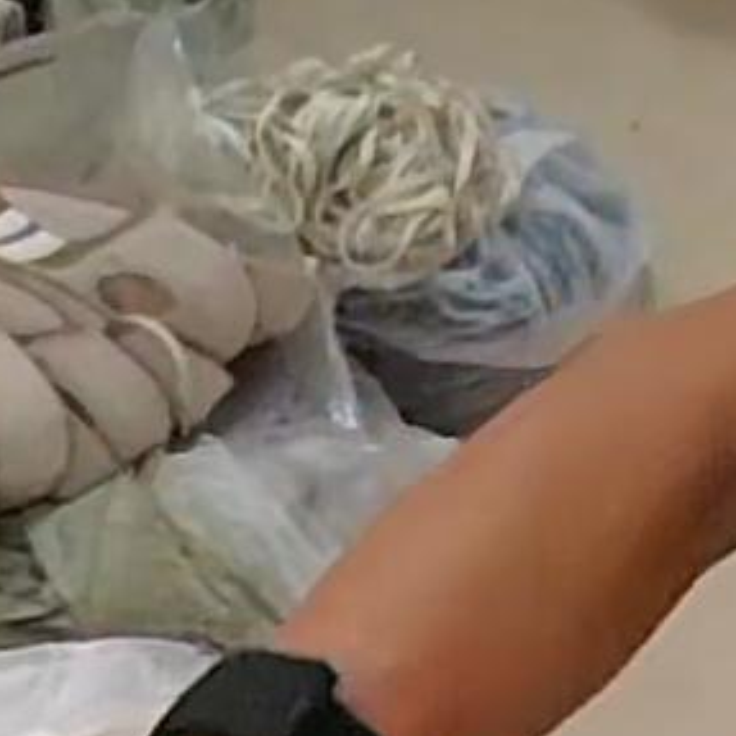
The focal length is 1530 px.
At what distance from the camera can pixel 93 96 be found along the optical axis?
3.317ft

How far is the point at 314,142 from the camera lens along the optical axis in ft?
2.974

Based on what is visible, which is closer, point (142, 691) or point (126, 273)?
point (142, 691)

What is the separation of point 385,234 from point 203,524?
0.219 m

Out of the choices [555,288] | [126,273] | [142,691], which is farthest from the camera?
[555,288]

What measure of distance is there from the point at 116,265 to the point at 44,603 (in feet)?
0.622

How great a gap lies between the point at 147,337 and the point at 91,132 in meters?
0.261

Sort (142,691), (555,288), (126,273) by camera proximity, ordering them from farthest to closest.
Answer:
(555,288), (126,273), (142,691)

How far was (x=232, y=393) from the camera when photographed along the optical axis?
0.861 meters

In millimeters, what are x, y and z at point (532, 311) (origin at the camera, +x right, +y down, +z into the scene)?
(101, -35, 958)

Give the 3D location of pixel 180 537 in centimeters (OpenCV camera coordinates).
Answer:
(-9.3, 8.4, 76.3)

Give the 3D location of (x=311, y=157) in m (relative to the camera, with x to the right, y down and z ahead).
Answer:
(-0.034, -0.125, 0.906)

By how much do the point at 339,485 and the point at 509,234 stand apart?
0.230 meters

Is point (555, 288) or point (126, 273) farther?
point (555, 288)

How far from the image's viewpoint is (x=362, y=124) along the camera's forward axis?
2.983 feet

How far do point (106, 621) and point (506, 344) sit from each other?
325 mm

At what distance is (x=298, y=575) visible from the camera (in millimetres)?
775

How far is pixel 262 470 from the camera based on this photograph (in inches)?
30.97

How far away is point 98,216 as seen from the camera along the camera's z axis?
2.734 ft

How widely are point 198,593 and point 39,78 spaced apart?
40.4 cm

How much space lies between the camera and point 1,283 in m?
0.823

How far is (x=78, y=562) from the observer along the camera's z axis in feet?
2.448
